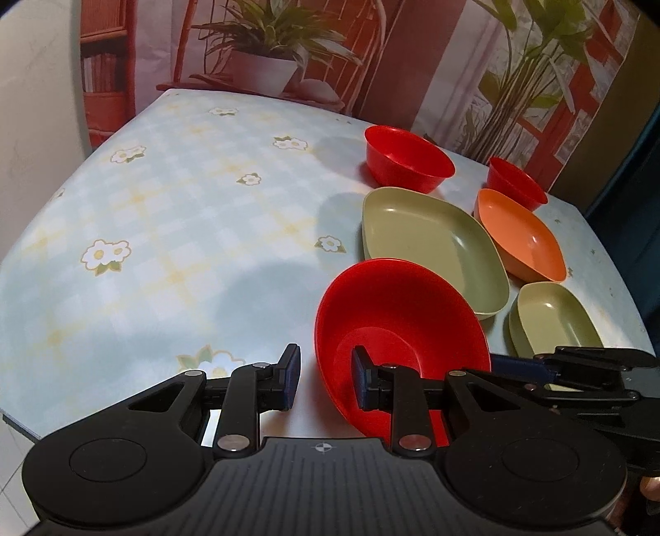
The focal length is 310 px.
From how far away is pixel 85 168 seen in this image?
254 millimetres

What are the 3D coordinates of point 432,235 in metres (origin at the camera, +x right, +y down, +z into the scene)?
(0.111, -0.039, 0.290)

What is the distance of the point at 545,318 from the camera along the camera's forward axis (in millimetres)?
249

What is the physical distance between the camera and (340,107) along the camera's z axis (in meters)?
0.549

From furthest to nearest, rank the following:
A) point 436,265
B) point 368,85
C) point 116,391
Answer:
point 368,85 → point 436,265 → point 116,391

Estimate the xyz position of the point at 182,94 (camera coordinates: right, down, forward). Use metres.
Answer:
(-0.236, -0.306, 0.413)

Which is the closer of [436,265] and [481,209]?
[436,265]

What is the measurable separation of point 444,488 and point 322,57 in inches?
24.17

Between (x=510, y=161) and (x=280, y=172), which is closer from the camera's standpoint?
(x=280, y=172)

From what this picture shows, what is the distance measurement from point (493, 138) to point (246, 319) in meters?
0.614

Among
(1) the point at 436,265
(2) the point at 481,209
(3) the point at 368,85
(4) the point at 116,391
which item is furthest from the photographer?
(3) the point at 368,85

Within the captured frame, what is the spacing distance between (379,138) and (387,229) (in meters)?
0.143

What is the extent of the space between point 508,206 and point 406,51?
0.338 meters

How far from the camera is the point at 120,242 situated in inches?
8.17

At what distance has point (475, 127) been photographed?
0.520 m

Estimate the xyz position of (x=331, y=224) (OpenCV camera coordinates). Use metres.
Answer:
(0.009, -0.046, 0.277)

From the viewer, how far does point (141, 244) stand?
0.212 m

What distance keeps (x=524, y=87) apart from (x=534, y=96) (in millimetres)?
32

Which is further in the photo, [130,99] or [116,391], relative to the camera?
[130,99]

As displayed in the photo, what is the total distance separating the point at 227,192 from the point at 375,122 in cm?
42.2

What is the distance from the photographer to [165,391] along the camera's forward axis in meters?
0.080

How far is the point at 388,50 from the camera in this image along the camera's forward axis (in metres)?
0.439

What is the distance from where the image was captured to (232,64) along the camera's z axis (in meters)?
0.485
